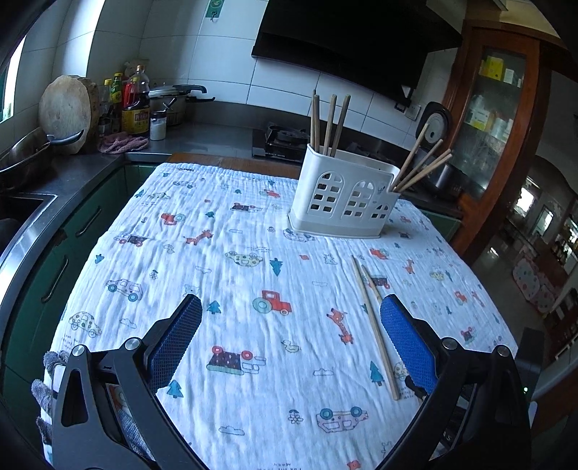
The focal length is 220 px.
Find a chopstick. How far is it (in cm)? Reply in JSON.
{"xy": [394, 391], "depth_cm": 18.3}
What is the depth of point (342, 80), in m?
0.957
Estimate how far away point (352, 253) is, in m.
0.379
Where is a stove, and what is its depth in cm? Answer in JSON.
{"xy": [280, 142], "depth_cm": 84.6}
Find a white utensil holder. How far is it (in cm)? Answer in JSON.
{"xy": [342, 196], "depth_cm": 35.7}
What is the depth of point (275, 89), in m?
0.956
